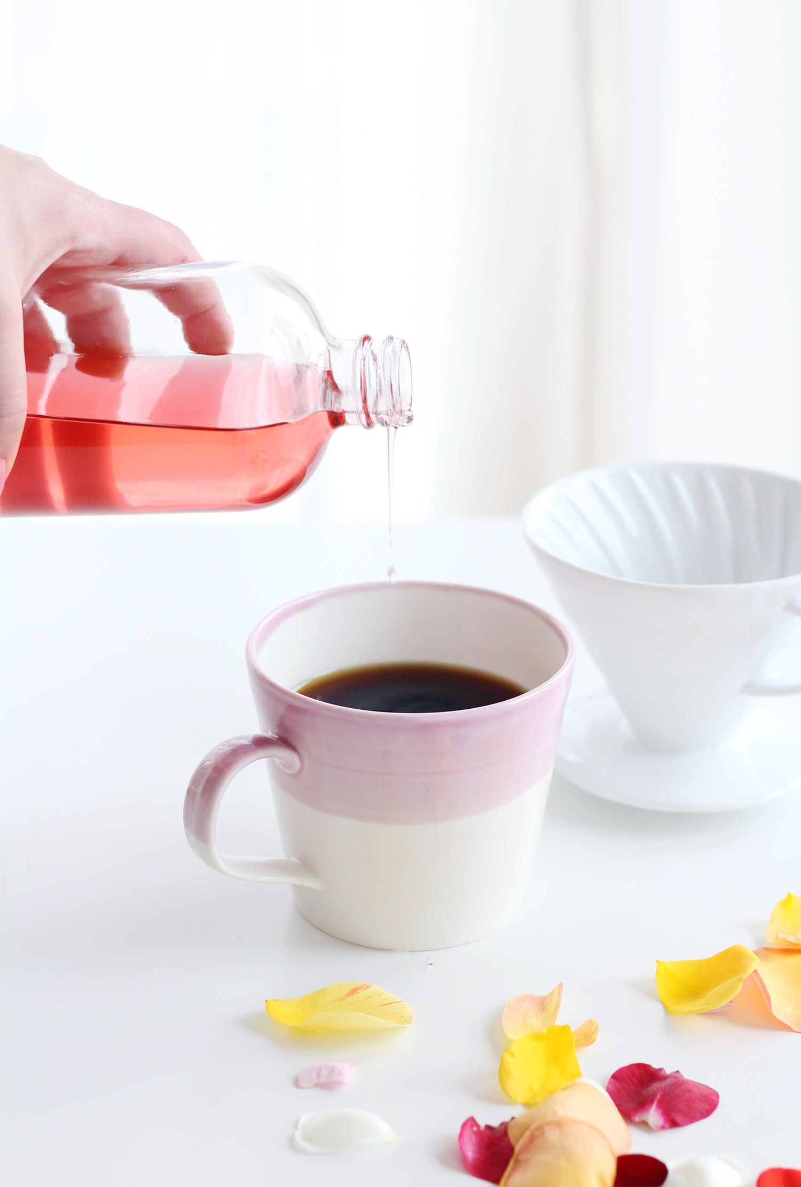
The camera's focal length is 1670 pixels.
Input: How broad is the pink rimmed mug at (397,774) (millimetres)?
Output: My estimate is 101 millimetres.
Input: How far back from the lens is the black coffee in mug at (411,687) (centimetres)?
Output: 51.1 centimetres or so.
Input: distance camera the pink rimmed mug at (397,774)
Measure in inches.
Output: It's roughly 17.2 inches from the lens.
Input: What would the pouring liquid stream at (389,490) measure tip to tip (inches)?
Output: around 2.0 inches
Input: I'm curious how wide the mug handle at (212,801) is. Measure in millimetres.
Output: That'd be about 34 millimetres.
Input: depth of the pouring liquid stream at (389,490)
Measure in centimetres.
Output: About 51.9 centimetres.
